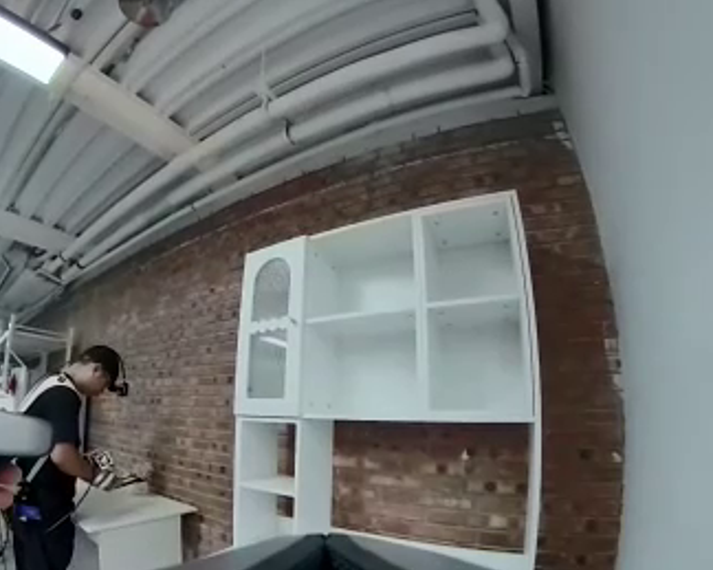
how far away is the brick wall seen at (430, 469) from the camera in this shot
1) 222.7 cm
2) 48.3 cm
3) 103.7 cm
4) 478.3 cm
3)
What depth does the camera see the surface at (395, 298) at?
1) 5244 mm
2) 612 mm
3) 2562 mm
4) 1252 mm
4)
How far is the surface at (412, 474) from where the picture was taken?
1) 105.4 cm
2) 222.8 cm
1)
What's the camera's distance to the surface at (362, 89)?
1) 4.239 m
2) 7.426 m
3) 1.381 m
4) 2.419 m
3)
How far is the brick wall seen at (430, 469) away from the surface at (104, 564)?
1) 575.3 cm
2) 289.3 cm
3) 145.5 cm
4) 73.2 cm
3)
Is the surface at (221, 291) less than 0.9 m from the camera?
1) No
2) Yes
1)
